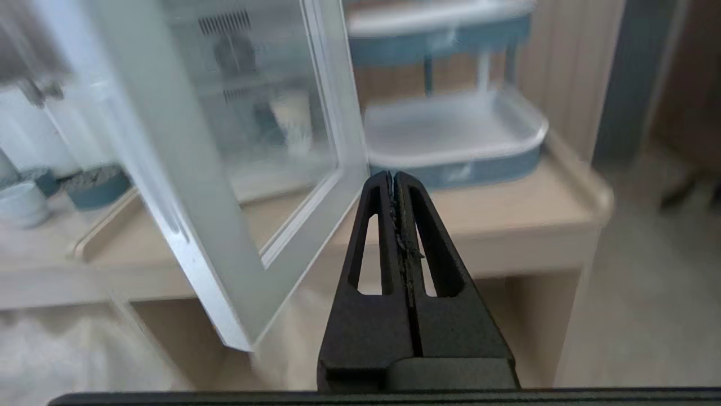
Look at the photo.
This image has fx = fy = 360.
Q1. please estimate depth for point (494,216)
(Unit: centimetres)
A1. 55.0 centimetres

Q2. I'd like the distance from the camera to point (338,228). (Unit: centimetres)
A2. 57.9 centimetres

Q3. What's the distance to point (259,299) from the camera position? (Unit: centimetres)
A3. 39.8 centimetres

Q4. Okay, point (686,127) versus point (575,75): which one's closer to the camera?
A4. Point (575,75)

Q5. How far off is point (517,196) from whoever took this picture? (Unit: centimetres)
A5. 58.1 centimetres

